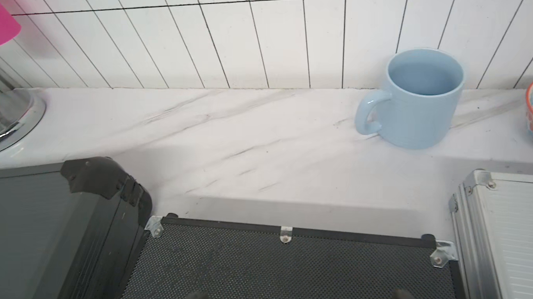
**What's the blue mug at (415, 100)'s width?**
9.1 cm.

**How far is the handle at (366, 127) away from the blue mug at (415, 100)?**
7.3 cm.

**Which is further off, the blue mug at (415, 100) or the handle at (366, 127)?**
The handle.

